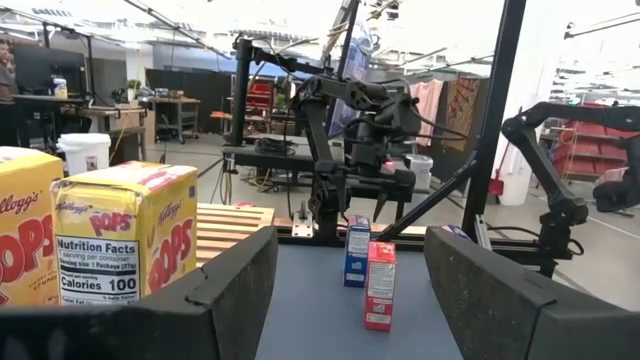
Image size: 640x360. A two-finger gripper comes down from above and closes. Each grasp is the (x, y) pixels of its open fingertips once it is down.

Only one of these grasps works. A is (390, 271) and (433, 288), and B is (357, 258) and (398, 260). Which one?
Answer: B

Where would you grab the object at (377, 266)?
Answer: [[359, 266], [398, 270]]

